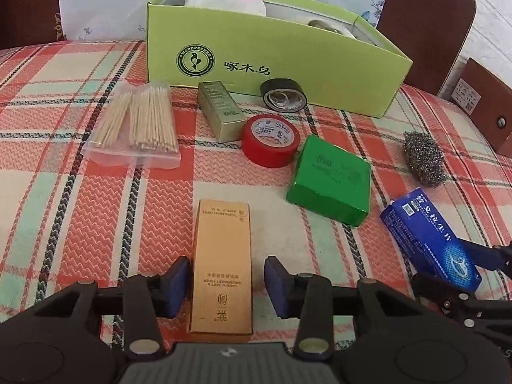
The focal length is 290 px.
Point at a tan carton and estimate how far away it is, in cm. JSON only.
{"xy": [222, 260], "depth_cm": 14.2}
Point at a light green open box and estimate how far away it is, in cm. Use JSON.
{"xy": [271, 59], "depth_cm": 25.4}
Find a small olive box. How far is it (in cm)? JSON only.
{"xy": [220, 109], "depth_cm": 22.9}
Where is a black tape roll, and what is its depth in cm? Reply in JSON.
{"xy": [282, 94], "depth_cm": 26.7}
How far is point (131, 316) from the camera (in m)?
0.072
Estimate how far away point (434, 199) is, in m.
0.248
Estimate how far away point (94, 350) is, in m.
0.054
